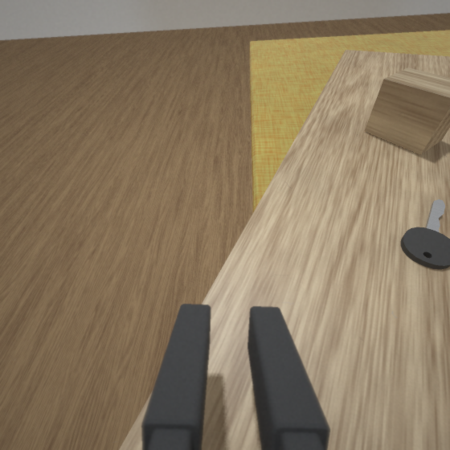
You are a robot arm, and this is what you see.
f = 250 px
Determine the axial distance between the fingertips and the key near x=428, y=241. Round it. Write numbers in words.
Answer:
six centimetres
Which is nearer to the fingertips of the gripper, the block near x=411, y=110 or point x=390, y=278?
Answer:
point x=390, y=278
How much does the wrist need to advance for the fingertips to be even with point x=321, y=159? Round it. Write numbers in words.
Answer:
thirteen centimetres
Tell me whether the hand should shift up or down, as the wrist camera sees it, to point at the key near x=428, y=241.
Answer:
up
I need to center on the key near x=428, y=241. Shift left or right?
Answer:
right
